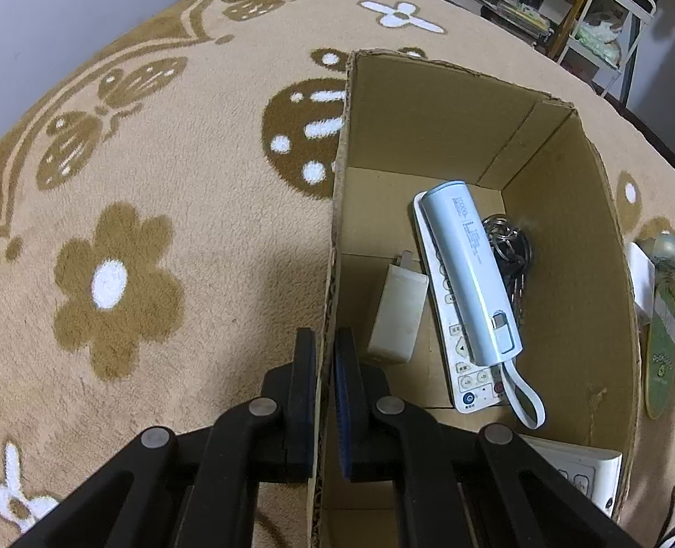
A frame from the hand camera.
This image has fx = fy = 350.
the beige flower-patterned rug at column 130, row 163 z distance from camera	0.237 m
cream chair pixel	not in the image
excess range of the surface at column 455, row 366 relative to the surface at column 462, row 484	0.129 m
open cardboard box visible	Y
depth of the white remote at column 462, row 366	0.200 m
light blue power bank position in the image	column 476, row 276
